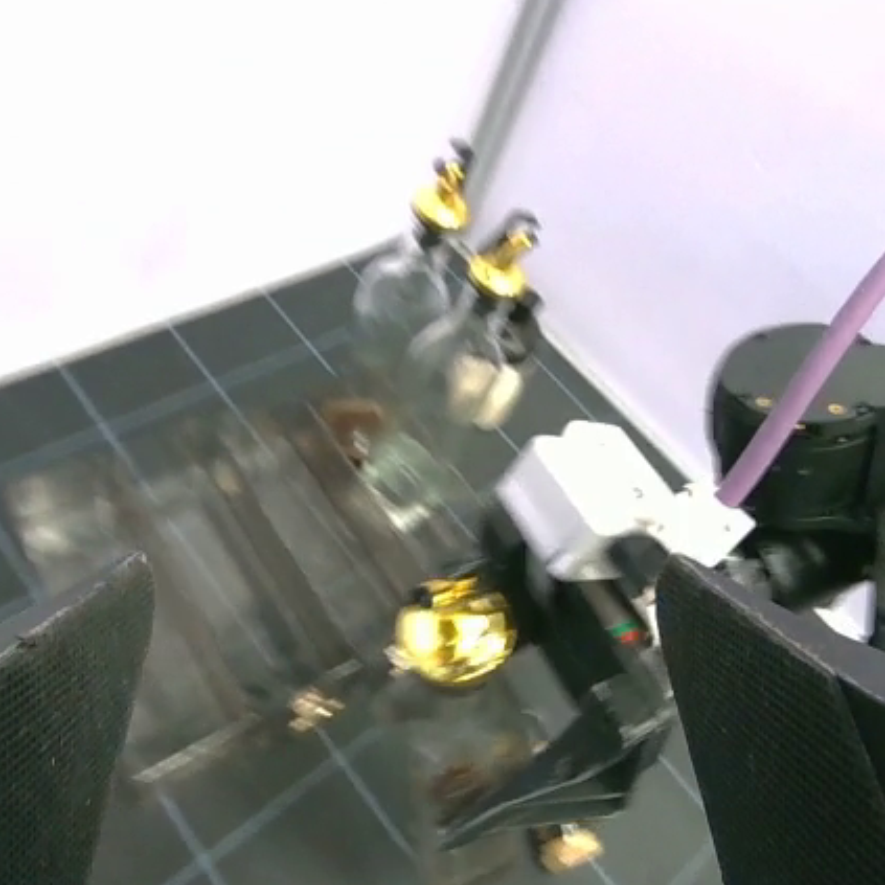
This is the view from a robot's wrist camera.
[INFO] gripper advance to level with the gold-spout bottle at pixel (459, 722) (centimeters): 4
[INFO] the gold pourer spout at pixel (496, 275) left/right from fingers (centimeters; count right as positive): 5
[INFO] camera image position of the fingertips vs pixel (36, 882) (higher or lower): higher
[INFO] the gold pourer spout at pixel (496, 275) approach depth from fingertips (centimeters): 33
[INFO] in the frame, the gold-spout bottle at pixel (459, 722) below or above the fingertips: below
